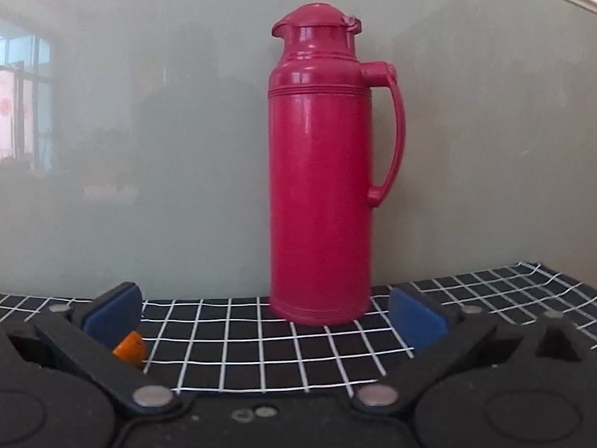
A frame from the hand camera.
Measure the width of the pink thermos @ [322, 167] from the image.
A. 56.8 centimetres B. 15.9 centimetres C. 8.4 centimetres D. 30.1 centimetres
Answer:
B
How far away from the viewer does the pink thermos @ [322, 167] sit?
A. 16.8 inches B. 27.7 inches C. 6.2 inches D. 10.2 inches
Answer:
A
